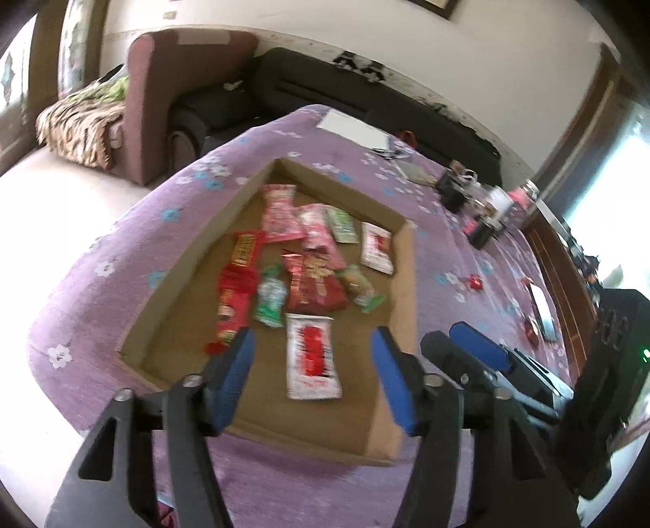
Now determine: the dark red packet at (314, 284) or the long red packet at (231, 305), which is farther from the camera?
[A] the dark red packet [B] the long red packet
[A]
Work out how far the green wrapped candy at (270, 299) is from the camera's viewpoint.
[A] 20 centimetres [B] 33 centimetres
[A]
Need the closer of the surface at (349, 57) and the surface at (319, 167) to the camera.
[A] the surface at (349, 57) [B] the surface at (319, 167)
[B]
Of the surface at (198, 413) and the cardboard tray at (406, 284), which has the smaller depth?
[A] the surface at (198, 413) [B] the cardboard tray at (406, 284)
[A]
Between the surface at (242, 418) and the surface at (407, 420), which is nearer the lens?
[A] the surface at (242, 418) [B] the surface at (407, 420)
[B]
